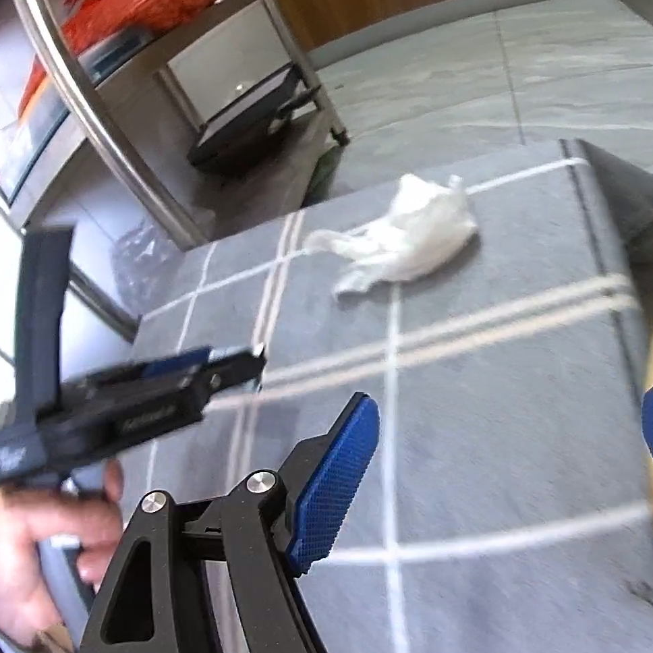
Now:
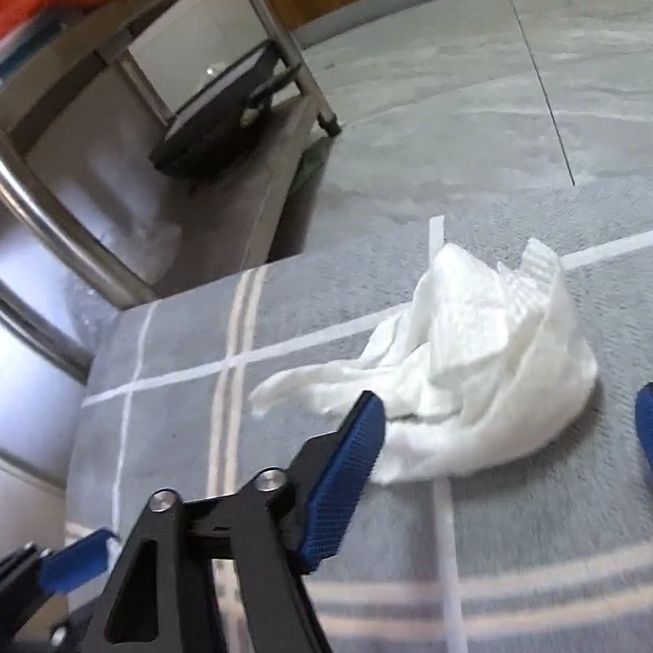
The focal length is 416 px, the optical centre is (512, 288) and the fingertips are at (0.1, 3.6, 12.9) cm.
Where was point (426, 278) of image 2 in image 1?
[398, 194]
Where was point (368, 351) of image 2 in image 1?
[366, 235]
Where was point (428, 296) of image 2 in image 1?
[398, 198]
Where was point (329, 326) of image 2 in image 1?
[344, 231]
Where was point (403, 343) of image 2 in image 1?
[385, 225]
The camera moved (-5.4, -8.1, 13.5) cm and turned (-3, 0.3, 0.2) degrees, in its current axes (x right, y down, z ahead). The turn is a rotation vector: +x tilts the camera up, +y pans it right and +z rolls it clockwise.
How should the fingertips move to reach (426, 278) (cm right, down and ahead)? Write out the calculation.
Same point in image 1: (398, 194)
Lens distortion: too large to triangulate
Depth by eye ≈ 14.1 cm
Right of the camera = (x - centre x) · depth / focal length = (426 - 512) · 14.1 / 416 = -2.9 cm
Down from the camera = (y - centre y) · depth / focal length = (278 - 288) · 14.1 / 416 = -0.3 cm
Offset = (right, down, depth) - fingertips = (-2.9, -0.3, 14.1) - (0.1, 3.6, 12.9) = (-3.0, -3.9, 1.2) cm
Is that point where the fingertips would close? no
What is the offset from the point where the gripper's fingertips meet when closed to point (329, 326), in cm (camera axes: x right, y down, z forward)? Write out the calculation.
Same point in image 1: (344, 231)
Lens distortion: too large to triangulate
Depth by eye ≈ 18.1 cm
Right of the camera ≈ -8.6 cm
Down from the camera ≈ 1.8 cm
Offset = (right, down, depth) - fingertips = (-8.6, 1.8, 18.1) - (0.1, 3.6, 12.9) = (-8.7, -1.8, 5.2) cm
Is that point where the fingertips would close? no
